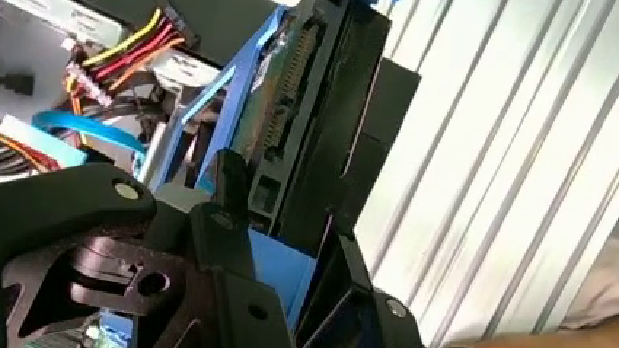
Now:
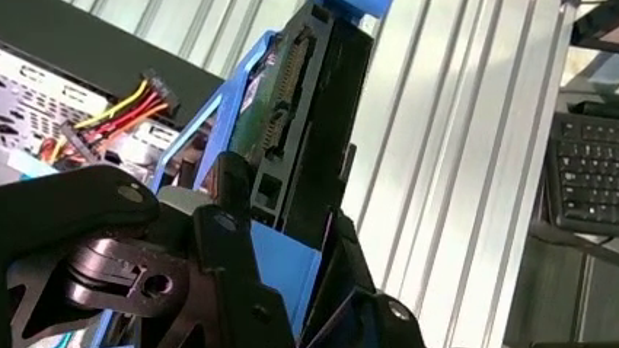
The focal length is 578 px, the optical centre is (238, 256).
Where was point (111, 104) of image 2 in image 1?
[126, 32]
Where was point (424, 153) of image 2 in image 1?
[550, 24]
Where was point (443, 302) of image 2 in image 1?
[535, 208]
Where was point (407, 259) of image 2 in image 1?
[500, 158]
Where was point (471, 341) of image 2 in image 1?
[559, 253]
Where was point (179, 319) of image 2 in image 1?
on the gripper
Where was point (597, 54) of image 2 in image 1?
out of view
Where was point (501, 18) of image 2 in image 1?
out of view
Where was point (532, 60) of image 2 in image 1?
out of view
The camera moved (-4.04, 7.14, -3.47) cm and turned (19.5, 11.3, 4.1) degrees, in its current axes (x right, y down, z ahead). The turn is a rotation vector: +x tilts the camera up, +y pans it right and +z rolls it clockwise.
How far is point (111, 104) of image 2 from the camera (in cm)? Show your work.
Same point in image 1: (126, 32)
Lens distortion: small
With the camera's turn undone = (126, 32) rotated by (-19.5, -11.3, -4.1) degrees = (4, 245)
Shift in y = 245 - 104 = 141 px
Pixels from centre = 245 - 256 = -11 px
Depth = (focal length · move down - pixels from centre · move ahead) / shift = (578 · 7.14 - (-11) · (-3.47)) / 141 = (4126.92 - 38.17) / 141 = 4088.75 / 141 = 29.0 cm
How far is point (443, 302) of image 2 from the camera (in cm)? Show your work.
Same point in image 1: (535, 208)
Lens distortion: small
With the camera's turn undone = (535, 208) rotated by (-19.5, -11.3, -4.1) degrees = (410, 388)
Shift in y = 388 - 302 = 86 px
Pixels from centre = 388 - 256 = 132 px
Depth = (focal length · move down - pixels from centre · move ahead) / shift = (578 · 7.14 - 132 · (-3.47)) / 86 = (4126.92 - (-458.04)) / 86 = 4584.96 / 86 = 53.3 cm
